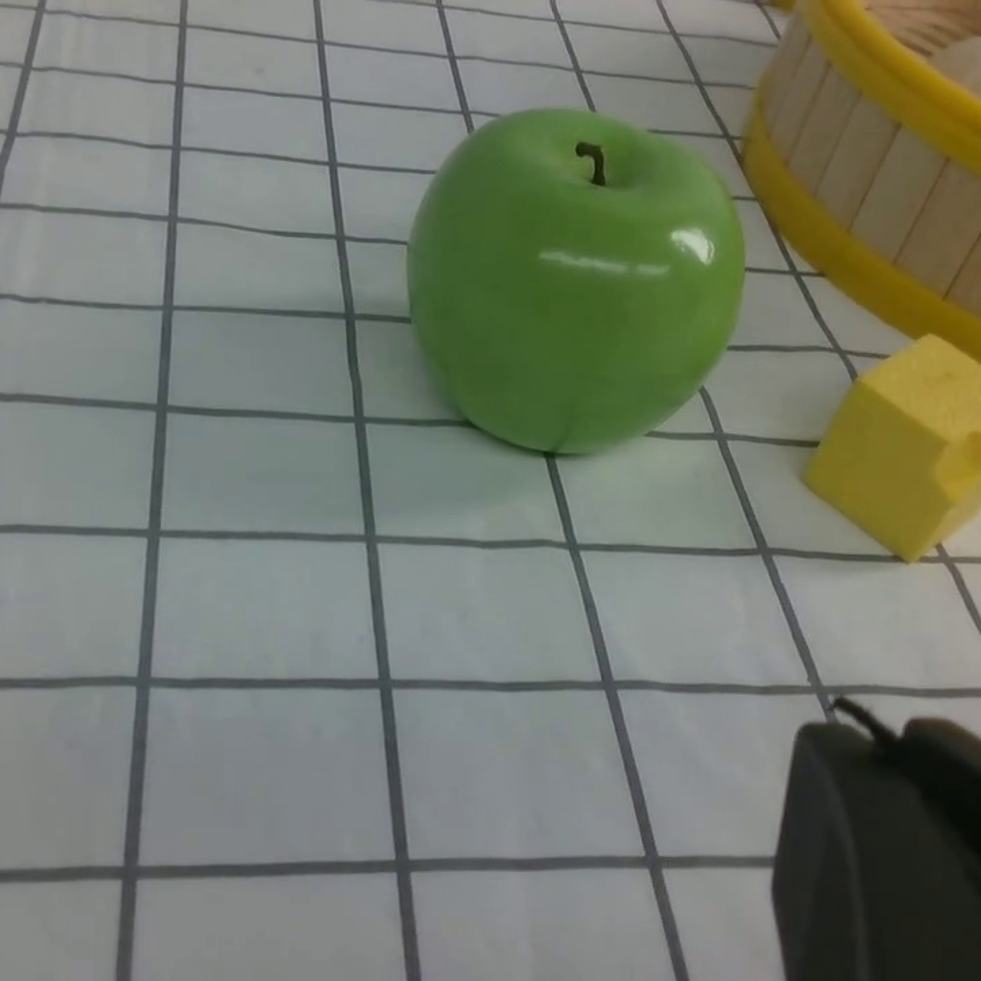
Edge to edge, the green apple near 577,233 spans 0.077m.
